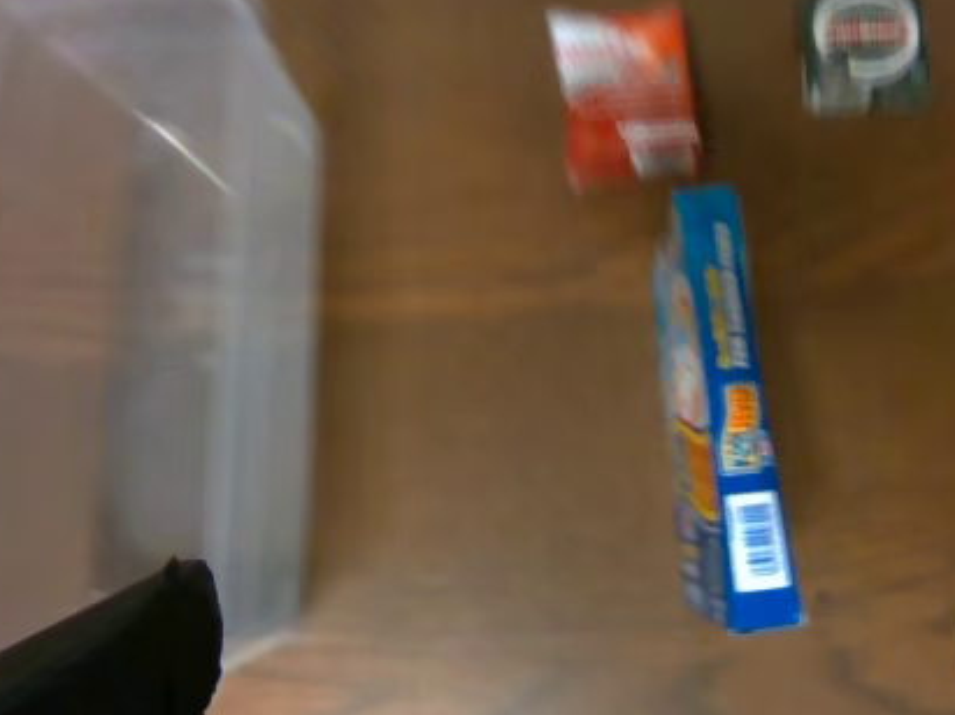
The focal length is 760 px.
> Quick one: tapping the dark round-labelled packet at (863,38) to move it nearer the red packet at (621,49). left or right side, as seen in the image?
right
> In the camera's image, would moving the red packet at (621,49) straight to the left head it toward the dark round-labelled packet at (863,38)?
no
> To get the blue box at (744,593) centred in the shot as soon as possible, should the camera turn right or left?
right
